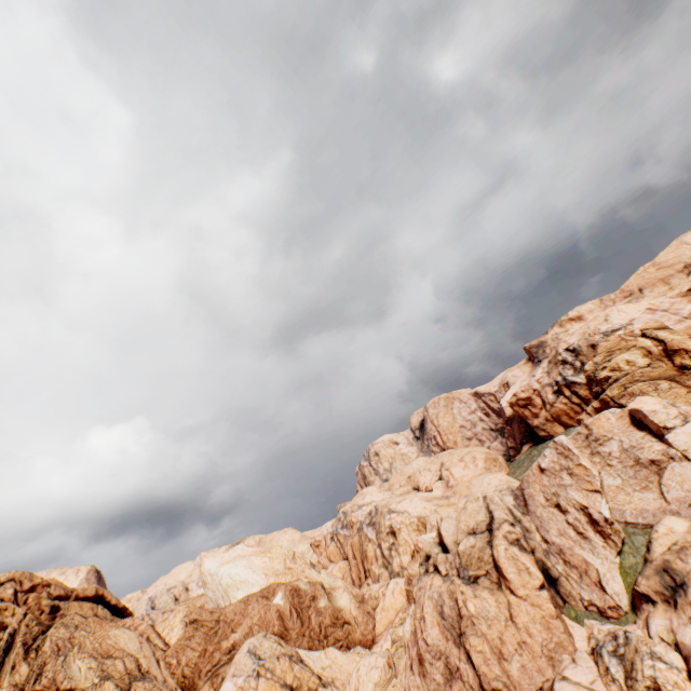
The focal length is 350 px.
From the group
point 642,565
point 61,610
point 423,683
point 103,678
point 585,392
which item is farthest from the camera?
point 585,392

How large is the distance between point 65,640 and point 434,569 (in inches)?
1295

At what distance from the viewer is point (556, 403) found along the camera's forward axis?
69812mm

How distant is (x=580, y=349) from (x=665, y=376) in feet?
168

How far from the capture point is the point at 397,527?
64.3 m

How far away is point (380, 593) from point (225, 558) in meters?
25.5

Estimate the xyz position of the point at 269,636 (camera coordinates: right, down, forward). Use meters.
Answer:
(-8.21, 31.37, 37.25)

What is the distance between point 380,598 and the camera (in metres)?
51.8

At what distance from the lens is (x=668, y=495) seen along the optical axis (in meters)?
18.0

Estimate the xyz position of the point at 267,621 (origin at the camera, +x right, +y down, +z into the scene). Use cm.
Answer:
(-886, 3124, 3912)

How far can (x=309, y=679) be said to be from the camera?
3438 cm

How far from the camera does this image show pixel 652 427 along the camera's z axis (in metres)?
19.8

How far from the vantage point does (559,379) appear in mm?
68938

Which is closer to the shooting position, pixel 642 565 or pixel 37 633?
pixel 642 565

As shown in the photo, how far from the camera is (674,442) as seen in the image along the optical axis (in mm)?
18656

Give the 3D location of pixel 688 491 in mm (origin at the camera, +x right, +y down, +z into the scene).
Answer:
(17332, 7397, 17469)

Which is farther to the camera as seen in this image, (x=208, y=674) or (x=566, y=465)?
(x=208, y=674)

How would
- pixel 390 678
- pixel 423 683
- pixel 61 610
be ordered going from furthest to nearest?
pixel 61 610 > pixel 390 678 > pixel 423 683

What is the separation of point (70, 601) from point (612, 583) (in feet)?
167

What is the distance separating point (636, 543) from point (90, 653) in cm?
4338

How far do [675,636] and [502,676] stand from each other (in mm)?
8630

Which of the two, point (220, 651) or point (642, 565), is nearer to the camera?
point (642, 565)

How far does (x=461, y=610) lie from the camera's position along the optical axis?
2045cm
